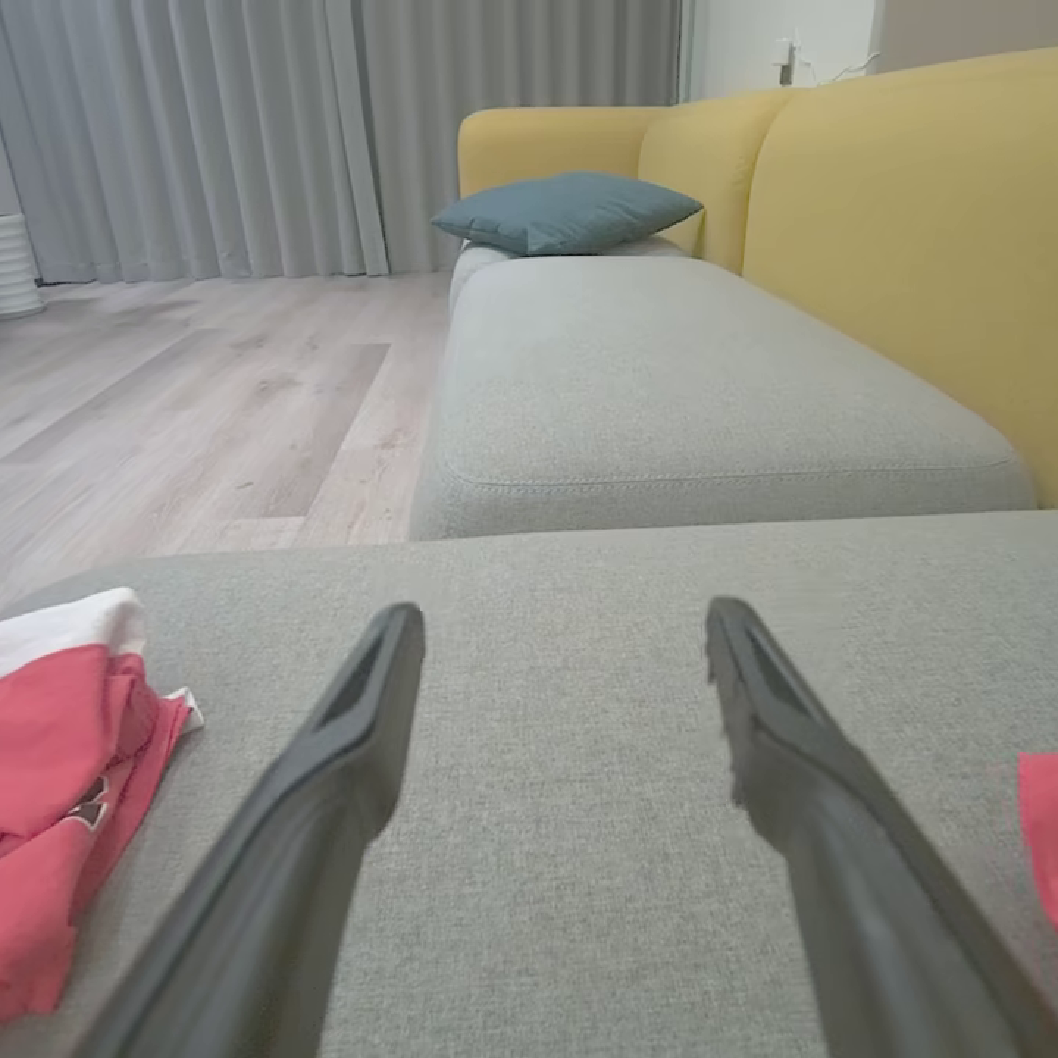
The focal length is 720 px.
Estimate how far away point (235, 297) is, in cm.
306.3
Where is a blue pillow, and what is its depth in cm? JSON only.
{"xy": [578, 210], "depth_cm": 158.4}
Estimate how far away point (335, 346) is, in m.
2.310
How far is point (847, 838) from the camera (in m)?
0.067
